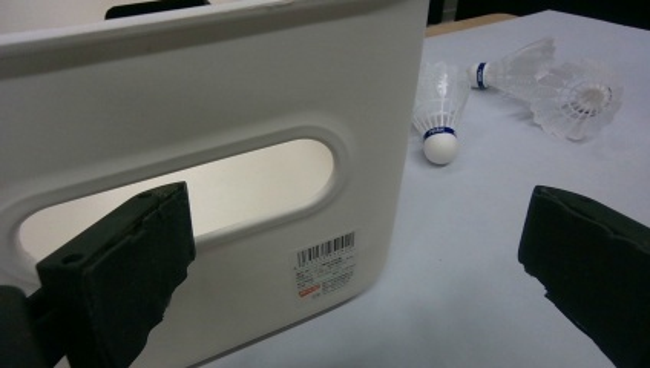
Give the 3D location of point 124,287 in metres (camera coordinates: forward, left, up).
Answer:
(0.063, 0.038, -0.020)

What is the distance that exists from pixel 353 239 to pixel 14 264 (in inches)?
4.50

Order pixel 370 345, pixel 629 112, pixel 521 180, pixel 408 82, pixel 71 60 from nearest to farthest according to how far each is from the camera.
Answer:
pixel 71 60
pixel 408 82
pixel 370 345
pixel 521 180
pixel 629 112

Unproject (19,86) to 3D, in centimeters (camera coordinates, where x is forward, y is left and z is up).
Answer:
(6.9, 6.4, 2.0)

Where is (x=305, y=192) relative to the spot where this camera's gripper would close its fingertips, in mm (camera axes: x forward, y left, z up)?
(128, 24, 2)

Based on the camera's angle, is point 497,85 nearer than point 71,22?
No

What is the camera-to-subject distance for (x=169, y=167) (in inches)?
3.59

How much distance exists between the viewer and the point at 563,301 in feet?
0.26

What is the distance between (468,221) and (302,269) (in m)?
0.13

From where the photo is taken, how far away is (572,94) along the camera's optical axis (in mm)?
285

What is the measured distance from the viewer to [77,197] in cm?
8.6

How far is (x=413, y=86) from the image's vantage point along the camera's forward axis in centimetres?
11.9

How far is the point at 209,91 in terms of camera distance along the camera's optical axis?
0.284ft

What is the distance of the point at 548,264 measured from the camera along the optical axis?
81mm

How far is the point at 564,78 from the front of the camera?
0.937 feet

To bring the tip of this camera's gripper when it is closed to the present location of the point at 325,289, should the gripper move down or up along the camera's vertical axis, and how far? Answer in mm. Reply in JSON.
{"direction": "down", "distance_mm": 44}

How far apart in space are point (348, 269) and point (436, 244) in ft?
0.24

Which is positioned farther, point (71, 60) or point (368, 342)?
point (368, 342)

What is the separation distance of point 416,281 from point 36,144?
0.17 metres

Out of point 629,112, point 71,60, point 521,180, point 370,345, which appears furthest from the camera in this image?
point 629,112

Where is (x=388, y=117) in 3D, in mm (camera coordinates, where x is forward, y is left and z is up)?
(121, -23, 24)

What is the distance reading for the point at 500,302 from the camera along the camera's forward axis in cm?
17.4

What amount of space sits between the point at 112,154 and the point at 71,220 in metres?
0.17

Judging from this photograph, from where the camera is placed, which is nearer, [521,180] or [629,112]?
[521,180]

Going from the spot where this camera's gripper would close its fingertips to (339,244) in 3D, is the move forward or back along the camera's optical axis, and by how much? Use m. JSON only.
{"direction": "forward", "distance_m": 0.035}

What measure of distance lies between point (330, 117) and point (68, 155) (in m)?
0.07

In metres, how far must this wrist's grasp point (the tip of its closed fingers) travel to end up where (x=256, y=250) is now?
0.04
